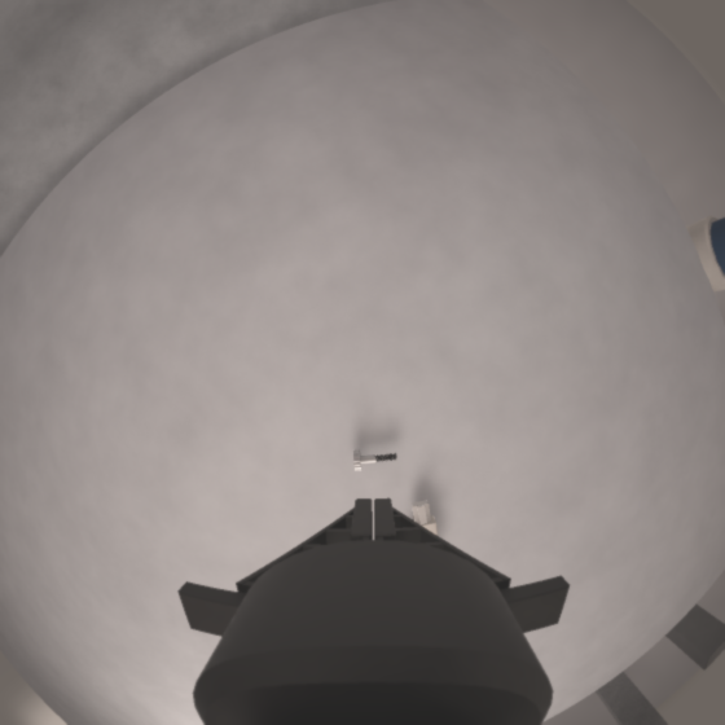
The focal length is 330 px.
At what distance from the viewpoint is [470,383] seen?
0.734 feet

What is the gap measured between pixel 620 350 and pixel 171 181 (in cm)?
42.1

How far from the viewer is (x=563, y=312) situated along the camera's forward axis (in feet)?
0.734

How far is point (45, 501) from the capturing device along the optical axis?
22.8 centimetres

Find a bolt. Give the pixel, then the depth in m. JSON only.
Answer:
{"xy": [370, 458], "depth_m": 0.214}

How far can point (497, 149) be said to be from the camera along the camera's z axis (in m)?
0.227

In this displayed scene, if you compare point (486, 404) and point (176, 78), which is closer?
point (486, 404)

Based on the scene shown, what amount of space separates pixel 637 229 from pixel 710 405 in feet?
0.705

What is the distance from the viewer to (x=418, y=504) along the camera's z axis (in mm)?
215

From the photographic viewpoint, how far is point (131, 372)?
228mm

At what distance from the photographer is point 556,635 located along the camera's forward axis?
0.713 ft

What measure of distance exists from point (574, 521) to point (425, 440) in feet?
0.526

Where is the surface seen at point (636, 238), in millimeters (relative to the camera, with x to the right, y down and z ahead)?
(262, -118, 224)

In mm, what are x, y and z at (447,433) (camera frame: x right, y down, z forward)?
(60, 50, 223)

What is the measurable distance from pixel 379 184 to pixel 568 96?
26.5 cm

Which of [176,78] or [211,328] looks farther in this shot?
[176,78]

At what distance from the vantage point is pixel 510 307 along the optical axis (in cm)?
22.4
